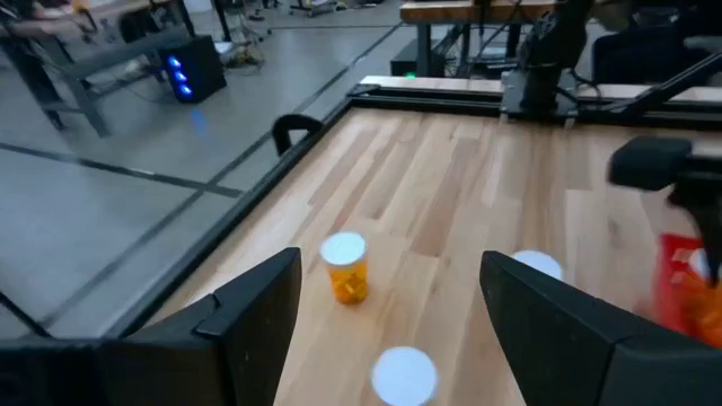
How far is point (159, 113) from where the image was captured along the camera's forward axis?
317.1cm

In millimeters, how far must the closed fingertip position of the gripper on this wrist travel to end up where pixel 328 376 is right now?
254

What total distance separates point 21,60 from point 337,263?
3.733 metres

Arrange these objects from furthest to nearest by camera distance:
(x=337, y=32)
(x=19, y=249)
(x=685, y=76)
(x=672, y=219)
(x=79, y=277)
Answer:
(x=337, y=32), (x=19, y=249), (x=79, y=277), (x=685, y=76), (x=672, y=219)

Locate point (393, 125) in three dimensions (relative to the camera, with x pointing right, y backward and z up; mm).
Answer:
(56, -693, 152)

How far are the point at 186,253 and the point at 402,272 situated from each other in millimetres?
265

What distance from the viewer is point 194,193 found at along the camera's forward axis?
2117 mm

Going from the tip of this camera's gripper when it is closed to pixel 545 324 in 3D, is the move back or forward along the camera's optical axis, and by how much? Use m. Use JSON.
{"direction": "back", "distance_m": 0.033}

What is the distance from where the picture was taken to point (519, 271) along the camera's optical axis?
91 millimetres

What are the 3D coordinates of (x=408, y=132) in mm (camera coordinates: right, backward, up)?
(82, -662, 133)

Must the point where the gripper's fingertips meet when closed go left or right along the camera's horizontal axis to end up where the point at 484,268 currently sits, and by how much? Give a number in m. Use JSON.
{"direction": "right", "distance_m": 0.025}

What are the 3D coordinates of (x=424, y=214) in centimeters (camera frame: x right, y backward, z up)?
(8.0, -48.2, -1.2)

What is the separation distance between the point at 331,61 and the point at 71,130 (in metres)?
2.408

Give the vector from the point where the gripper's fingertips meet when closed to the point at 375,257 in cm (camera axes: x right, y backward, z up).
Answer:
(0.3, -32.0, -4.2)

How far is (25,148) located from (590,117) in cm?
381.6

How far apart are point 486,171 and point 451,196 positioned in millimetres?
81

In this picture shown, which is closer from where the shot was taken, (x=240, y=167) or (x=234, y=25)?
(x=240, y=167)

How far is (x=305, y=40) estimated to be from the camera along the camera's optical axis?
455.3 cm

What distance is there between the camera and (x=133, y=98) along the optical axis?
11.490ft

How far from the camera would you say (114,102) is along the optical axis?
11.445 feet

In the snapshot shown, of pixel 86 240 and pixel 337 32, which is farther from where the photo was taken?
pixel 337 32

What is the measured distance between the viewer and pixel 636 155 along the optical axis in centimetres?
25.1

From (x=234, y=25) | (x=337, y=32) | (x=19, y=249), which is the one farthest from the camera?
(x=337, y=32)

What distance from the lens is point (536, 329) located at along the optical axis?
3.13 inches

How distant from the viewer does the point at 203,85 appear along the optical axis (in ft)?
10.801

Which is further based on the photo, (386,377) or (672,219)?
(672,219)

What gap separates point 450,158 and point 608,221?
9.22 inches
